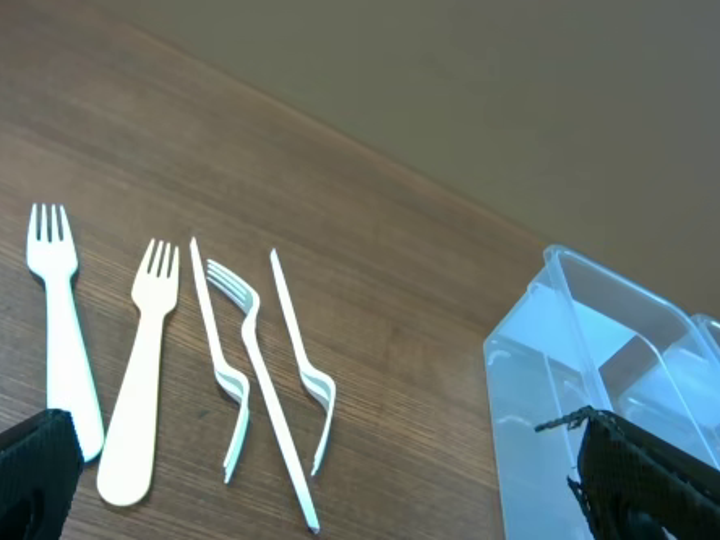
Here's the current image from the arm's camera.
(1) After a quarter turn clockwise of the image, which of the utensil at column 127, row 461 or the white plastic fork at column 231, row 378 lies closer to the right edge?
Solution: the white plastic fork
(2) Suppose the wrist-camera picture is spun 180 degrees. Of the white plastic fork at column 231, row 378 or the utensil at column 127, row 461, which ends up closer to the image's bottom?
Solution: the white plastic fork
